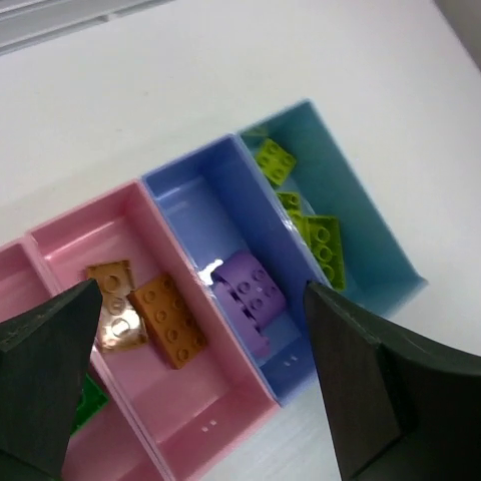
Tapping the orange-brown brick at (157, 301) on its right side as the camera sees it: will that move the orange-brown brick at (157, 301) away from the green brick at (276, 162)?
Yes
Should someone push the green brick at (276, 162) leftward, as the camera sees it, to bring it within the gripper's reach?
Yes
